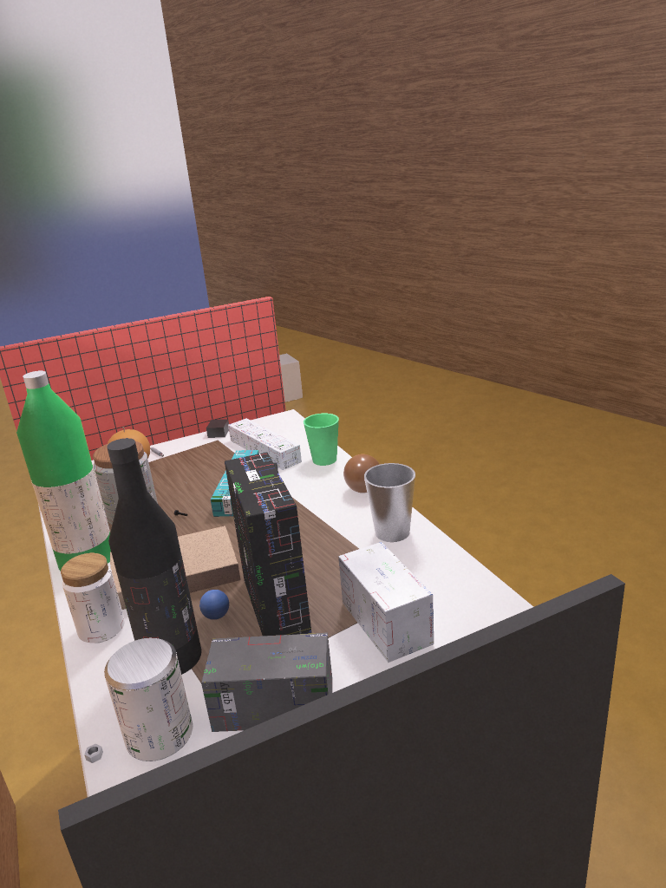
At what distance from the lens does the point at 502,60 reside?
3230 mm

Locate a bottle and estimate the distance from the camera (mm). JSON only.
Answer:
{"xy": [62, 473], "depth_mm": 972}

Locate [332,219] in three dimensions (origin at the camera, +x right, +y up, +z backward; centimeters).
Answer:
(-0.3, 148.7, -450.2)

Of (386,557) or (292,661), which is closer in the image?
(292,661)

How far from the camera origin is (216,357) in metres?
1.545

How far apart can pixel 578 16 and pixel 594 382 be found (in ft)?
5.371

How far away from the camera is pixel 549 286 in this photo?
11.326ft

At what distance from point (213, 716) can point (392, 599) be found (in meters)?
0.240

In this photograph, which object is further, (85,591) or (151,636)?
(85,591)

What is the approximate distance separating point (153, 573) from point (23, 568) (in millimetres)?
2091

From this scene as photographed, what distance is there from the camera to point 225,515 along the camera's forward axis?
1.164 metres

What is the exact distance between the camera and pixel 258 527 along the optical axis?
0.784 m

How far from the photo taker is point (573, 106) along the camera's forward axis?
3050 millimetres

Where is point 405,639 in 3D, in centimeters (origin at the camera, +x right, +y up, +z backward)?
(8.8, -23.6, -82.1)

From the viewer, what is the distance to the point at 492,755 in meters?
0.755

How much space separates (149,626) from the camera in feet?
2.607

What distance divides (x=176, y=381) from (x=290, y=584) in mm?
819

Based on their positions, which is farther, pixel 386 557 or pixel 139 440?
pixel 139 440

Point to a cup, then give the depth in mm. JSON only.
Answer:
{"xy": [323, 438], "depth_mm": 1277}
